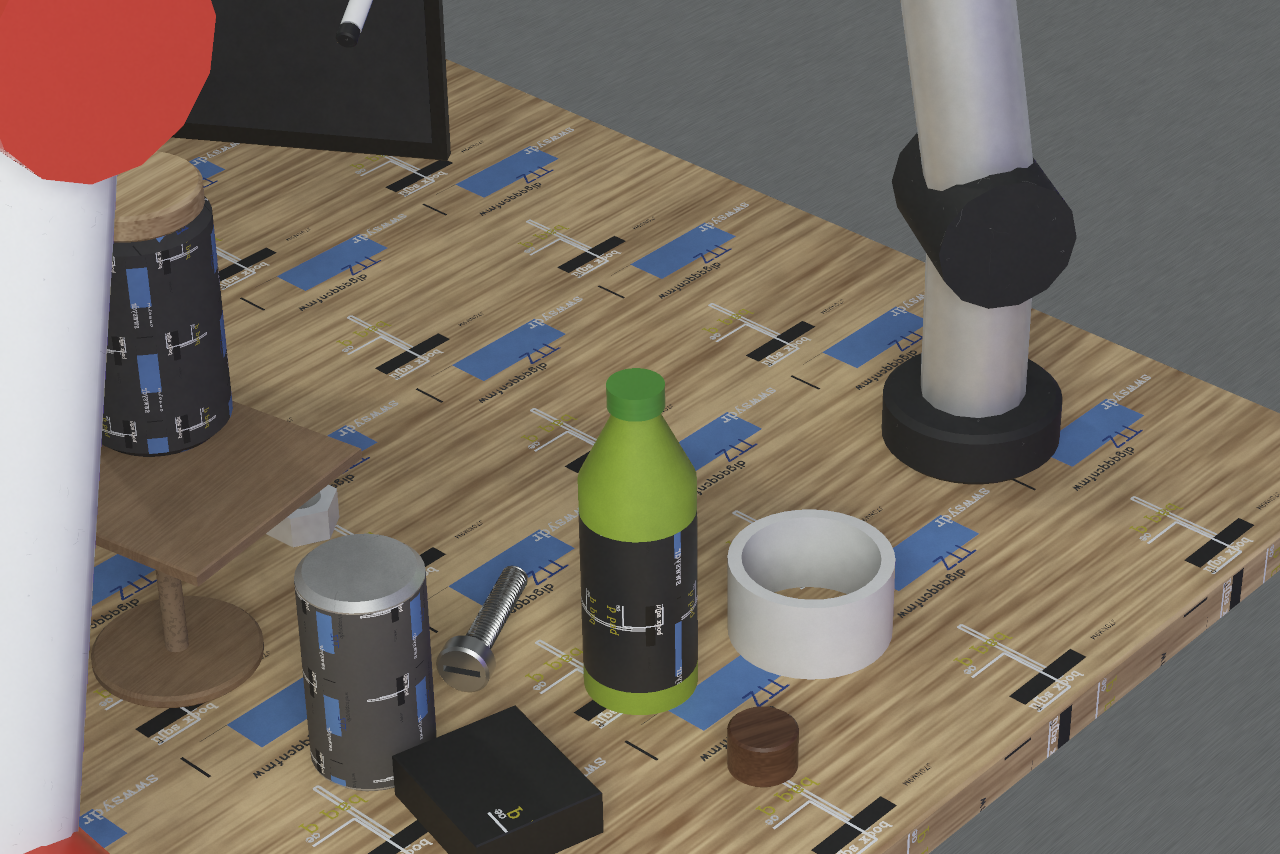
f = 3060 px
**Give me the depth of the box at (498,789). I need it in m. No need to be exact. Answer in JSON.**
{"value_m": 1.5}

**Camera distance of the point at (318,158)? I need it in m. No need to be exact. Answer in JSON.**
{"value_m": 2.1}

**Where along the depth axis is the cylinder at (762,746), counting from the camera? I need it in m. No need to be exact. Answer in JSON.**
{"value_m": 1.6}

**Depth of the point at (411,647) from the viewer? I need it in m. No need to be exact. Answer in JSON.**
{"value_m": 1.5}

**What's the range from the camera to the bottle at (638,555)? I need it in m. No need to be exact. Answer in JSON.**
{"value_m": 1.6}

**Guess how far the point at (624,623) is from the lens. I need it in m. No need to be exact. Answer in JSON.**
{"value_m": 1.6}

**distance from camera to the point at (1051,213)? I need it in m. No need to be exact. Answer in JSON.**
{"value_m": 1.7}

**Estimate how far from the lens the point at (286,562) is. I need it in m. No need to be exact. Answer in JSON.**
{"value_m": 1.7}

